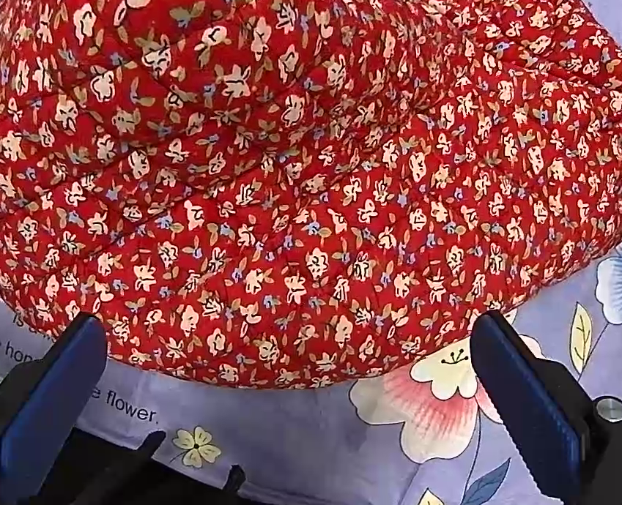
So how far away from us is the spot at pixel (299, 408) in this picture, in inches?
Around 11.0 inches.

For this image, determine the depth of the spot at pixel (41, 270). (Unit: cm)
Around 17.8 centimetres.

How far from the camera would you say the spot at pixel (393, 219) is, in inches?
Around 7.9 inches.

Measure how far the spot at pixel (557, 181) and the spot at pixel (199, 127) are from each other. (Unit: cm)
Around 17.3 centimetres.

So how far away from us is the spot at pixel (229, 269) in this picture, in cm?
Around 18.9 centimetres.

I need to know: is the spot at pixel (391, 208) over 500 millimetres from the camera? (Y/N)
N.

